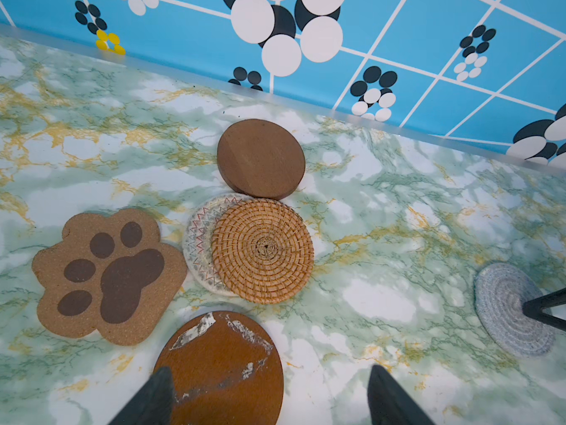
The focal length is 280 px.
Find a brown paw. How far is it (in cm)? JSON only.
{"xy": [111, 275], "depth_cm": 25.4}
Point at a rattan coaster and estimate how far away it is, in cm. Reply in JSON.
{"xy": [261, 239], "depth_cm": 29.4}
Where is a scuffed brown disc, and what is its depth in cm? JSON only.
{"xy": [219, 354], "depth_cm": 24.4}
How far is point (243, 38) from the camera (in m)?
0.379
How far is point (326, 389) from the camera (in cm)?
26.0
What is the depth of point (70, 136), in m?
0.310
